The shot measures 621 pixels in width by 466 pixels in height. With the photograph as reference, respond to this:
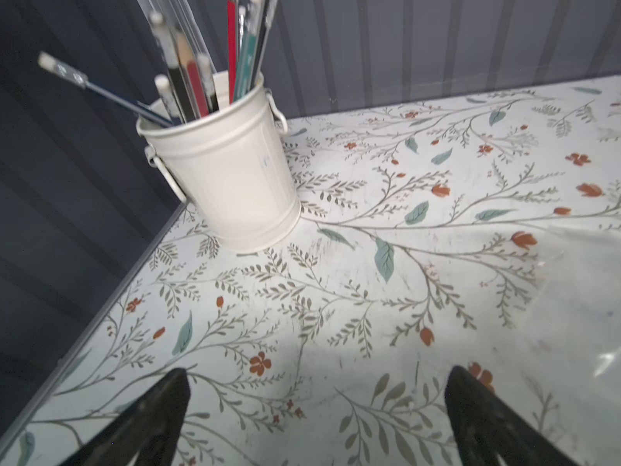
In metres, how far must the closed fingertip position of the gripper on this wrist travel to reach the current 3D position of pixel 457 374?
0.05

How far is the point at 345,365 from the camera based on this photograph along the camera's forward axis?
6.25 inches

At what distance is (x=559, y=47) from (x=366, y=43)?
23.6 centimetres

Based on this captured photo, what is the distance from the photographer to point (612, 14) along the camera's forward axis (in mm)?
286

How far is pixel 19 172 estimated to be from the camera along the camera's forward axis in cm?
25.3

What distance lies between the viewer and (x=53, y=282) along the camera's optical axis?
10.85 inches

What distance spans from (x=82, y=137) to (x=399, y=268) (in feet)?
1.18

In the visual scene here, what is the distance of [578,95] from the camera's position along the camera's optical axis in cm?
27.6

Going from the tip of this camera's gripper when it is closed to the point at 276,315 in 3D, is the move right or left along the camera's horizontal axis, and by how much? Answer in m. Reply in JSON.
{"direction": "left", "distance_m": 0.027}

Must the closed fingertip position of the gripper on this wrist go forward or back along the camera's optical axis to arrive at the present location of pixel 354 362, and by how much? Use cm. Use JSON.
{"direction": "forward", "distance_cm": 6.3}

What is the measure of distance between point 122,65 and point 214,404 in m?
0.39

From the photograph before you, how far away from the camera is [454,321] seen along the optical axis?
160 mm

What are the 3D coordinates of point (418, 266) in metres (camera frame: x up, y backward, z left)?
(-0.023, -0.190, -0.080)

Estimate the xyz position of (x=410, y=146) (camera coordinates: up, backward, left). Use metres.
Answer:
(0.090, -0.289, -0.112)

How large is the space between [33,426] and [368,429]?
0.22 meters

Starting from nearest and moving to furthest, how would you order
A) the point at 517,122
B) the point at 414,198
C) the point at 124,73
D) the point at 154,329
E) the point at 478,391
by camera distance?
the point at 478,391, the point at 154,329, the point at 414,198, the point at 517,122, the point at 124,73

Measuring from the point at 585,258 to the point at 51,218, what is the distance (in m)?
0.46

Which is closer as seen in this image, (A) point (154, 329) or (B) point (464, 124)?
(A) point (154, 329)

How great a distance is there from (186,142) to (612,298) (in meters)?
0.27

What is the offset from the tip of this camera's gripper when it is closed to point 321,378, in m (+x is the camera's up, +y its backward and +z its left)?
(-0.031, -0.062, -0.005)

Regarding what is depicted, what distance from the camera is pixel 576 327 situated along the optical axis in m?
0.14

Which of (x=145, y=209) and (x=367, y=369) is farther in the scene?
(x=145, y=209)

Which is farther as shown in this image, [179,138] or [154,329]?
[154,329]

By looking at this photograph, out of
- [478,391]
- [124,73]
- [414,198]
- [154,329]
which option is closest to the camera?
[478,391]

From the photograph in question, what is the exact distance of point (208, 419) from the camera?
0.517 ft

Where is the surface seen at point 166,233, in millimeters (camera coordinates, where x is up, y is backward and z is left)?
(0, -293, 159)

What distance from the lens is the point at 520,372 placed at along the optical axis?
0.14 metres
